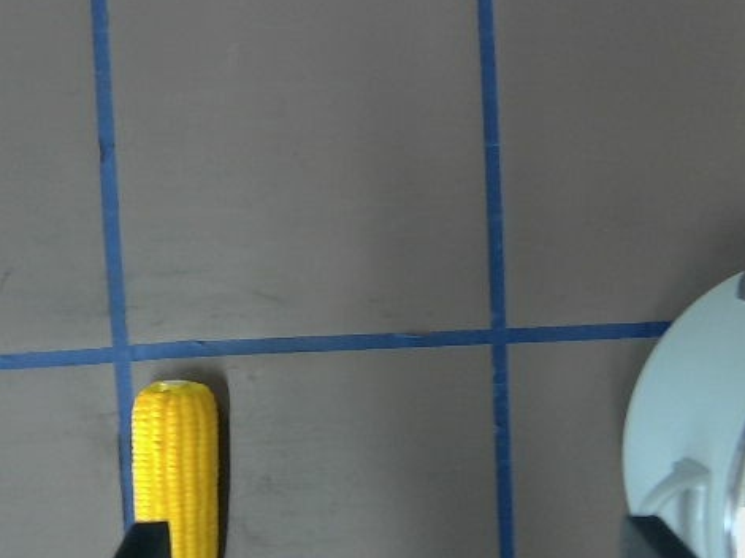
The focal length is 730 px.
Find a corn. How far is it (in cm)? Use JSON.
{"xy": [175, 431], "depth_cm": 42.0}
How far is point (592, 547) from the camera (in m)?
0.473
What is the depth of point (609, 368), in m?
0.467
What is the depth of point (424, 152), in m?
0.461
